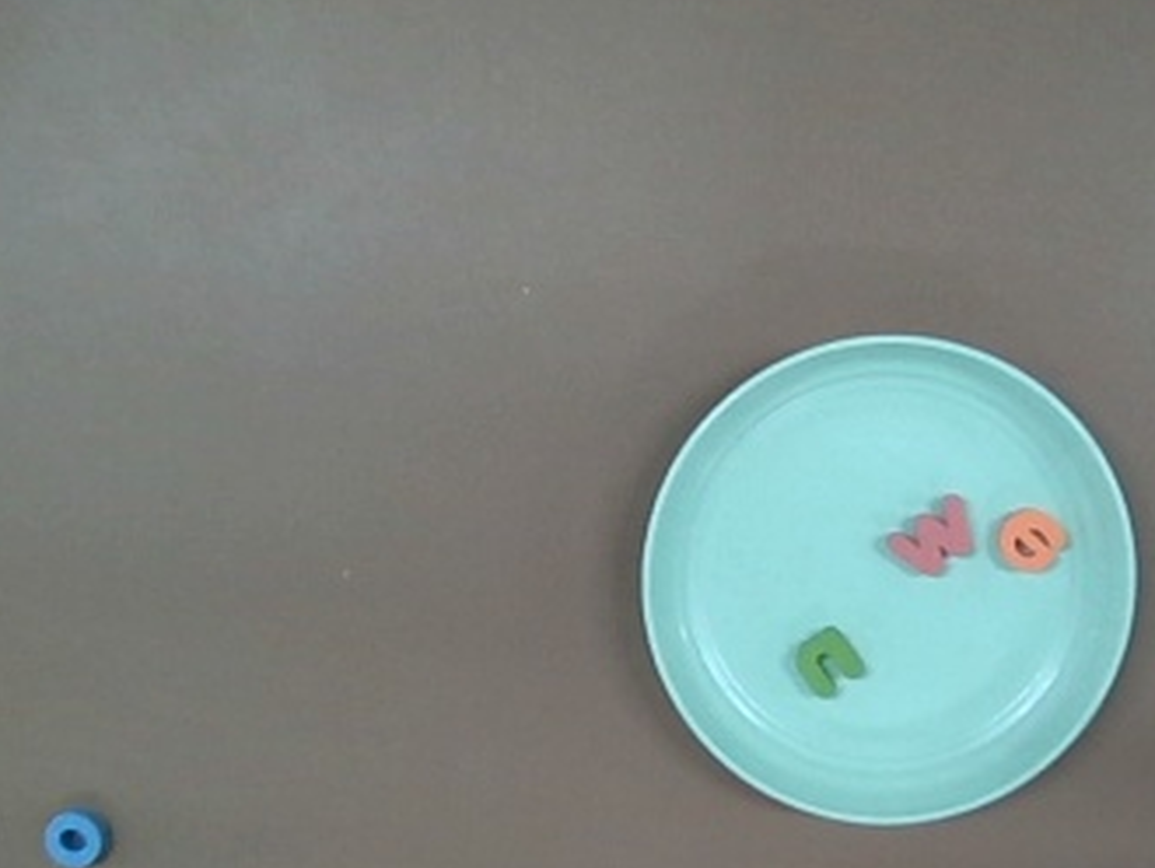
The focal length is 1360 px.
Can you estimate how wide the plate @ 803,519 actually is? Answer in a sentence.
Measured across, the plate @ 803,519 comes to 19.7 cm.
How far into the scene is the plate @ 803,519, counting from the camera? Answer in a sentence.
The camera sees the plate @ 803,519 at a depth of 55.8 cm.
